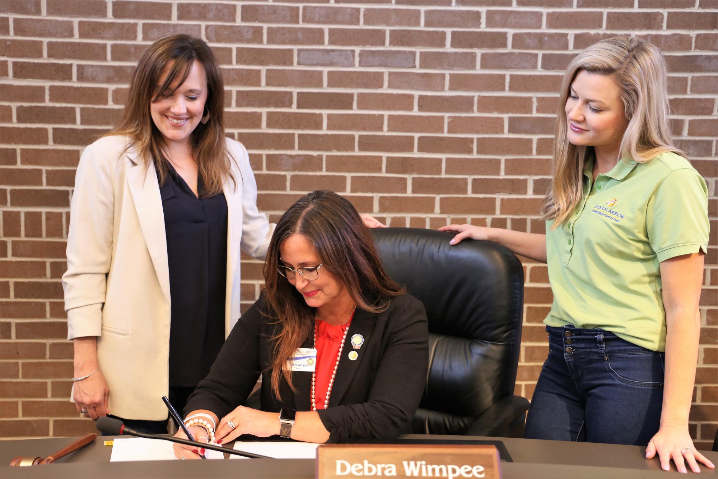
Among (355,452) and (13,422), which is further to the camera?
(13,422)

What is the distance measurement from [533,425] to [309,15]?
182 cm

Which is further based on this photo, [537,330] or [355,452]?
[537,330]

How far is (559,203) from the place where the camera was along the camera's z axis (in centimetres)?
164

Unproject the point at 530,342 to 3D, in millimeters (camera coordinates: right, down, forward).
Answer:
(765, 458, 2775)

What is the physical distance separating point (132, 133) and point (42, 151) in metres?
0.97

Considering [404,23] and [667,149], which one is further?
[404,23]

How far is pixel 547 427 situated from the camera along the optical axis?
1592mm

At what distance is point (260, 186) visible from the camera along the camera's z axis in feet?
8.75

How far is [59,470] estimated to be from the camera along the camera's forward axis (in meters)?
1.10

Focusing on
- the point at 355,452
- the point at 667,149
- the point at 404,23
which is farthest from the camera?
the point at 404,23

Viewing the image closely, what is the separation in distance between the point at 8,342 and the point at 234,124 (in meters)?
1.36

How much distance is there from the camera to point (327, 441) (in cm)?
135

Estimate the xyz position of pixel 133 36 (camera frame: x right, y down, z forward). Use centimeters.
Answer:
(-92, -83, 254)

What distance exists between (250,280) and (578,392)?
1.55m

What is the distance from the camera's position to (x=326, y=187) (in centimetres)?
269

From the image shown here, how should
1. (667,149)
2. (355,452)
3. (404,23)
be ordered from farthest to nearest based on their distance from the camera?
(404,23)
(667,149)
(355,452)

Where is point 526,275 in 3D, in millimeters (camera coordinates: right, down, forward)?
(739, 158, 2744)

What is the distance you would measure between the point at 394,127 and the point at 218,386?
1475 mm

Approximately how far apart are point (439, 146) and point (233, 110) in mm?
890

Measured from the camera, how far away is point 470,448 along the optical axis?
1.04m

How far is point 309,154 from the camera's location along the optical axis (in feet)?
8.70

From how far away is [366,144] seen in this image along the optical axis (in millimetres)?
2656
